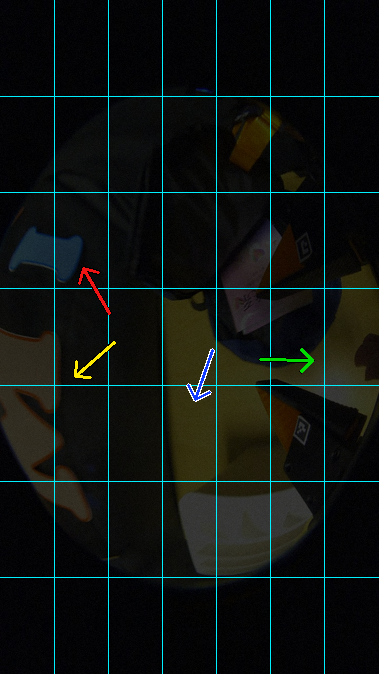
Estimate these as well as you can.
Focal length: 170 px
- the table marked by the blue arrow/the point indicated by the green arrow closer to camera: point indicated by the green arrow
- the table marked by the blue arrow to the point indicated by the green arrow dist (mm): 287
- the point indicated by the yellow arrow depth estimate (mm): 226
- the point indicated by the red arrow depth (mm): 288
